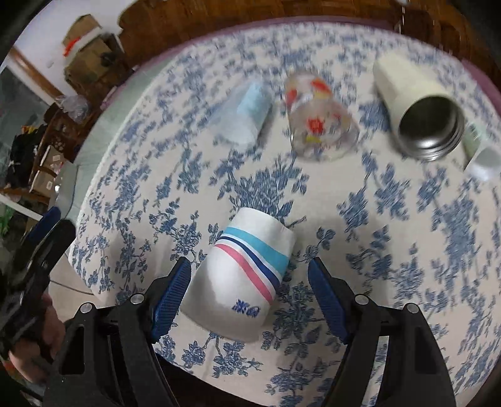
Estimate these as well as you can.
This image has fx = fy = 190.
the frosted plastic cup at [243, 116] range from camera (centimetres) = 17.9
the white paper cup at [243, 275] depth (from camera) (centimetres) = 11.6
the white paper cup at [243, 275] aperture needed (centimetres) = 5.4
